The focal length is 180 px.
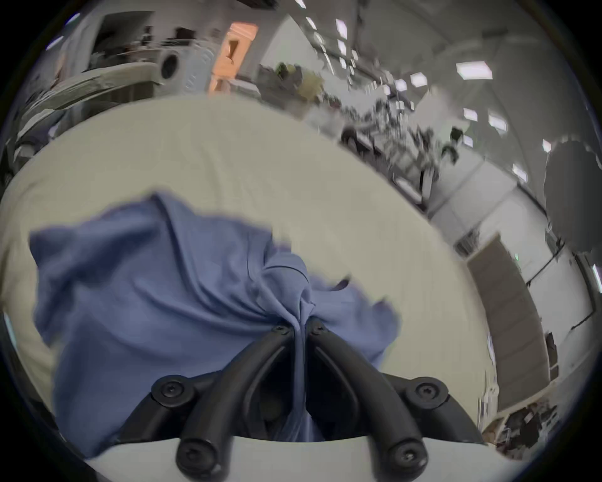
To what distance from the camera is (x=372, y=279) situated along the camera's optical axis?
31.8cm

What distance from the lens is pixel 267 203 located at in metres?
0.291

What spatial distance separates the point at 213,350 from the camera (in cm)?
12.0

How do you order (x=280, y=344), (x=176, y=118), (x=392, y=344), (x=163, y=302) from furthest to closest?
(x=176, y=118), (x=392, y=344), (x=163, y=302), (x=280, y=344)

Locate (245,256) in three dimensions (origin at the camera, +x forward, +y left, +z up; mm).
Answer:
(178, 57, -15)

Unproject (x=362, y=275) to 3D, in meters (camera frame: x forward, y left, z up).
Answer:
(0.306, -0.110, -0.061)

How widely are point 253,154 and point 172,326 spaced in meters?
0.369

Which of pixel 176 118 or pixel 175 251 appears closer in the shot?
pixel 175 251

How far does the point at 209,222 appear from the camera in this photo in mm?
188

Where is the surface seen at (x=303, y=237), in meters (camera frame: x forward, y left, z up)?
(0.286, -0.003, 0.007)

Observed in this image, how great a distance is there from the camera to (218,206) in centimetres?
23.2

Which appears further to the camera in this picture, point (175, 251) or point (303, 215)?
point (303, 215)

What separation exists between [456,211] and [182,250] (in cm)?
375.2

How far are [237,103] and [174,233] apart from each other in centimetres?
77.4

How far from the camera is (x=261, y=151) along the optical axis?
1.312ft

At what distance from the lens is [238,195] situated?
0.873 feet

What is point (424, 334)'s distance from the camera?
30.7 centimetres

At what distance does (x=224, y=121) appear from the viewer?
0.413m

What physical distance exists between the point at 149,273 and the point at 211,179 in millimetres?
182

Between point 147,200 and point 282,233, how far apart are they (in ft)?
0.643

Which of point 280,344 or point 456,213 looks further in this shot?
point 456,213

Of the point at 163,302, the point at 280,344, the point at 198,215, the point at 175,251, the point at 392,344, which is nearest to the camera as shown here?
the point at 280,344

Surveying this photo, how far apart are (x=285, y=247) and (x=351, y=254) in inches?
5.50
